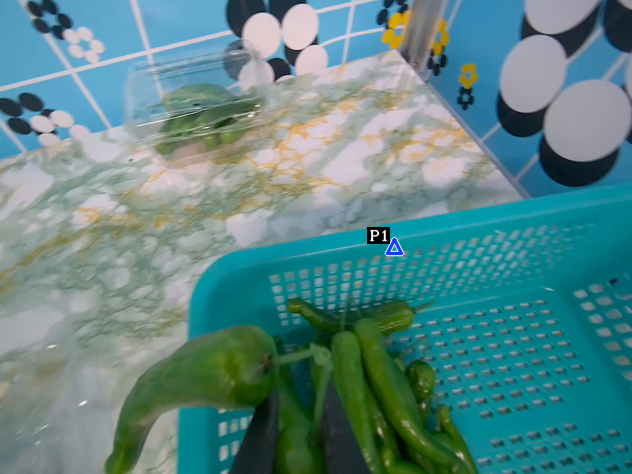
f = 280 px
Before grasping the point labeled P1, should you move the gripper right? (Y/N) Y
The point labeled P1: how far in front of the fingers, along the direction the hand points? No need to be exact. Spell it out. Eleven centimetres
